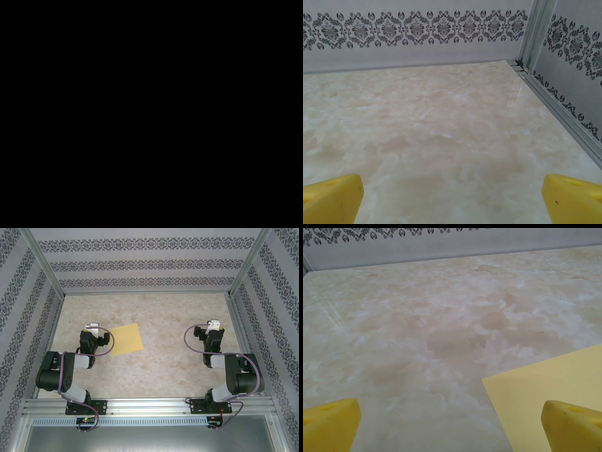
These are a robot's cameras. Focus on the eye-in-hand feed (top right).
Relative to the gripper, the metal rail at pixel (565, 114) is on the right.
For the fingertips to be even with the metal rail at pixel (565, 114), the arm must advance 25.7cm.
